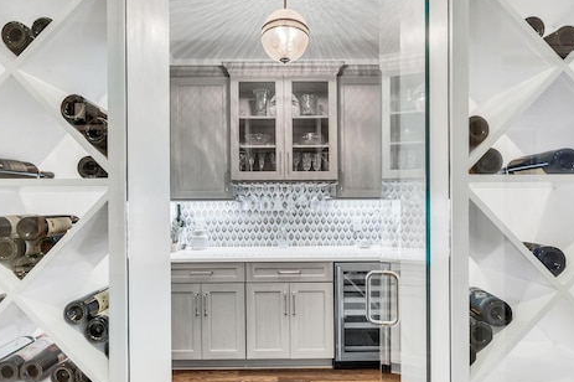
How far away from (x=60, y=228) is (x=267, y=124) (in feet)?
9.10

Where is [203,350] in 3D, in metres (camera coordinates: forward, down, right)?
(3.03, 1.28, -0.67)

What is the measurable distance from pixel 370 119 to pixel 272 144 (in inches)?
35.9

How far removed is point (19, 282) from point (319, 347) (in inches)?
107

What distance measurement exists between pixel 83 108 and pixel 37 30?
170 mm

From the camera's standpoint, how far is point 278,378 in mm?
2895

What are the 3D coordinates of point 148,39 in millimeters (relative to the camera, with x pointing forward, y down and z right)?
(1006, -390, -358)

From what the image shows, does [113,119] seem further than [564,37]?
Yes

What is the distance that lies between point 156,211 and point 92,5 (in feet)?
1.68

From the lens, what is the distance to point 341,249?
356 cm

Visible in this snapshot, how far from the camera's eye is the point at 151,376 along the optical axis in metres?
0.96

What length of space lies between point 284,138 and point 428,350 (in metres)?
2.85

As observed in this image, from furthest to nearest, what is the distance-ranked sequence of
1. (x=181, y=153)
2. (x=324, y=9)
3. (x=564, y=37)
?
(x=181, y=153) → (x=324, y=9) → (x=564, y=37)

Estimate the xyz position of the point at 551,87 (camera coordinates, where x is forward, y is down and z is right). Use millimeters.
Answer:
(641, -168, 431)

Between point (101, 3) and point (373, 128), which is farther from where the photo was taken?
point (373, 128)

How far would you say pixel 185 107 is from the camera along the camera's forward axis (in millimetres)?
3453

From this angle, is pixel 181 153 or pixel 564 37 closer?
pixel 564 37

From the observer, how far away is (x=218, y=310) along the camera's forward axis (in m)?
3.07

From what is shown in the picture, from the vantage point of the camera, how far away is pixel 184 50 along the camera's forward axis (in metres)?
3.37

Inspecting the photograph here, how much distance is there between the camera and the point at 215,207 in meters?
3.70

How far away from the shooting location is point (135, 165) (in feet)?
2.79

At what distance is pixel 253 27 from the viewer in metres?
3.02

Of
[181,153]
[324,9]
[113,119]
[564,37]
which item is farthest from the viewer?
[181,153]
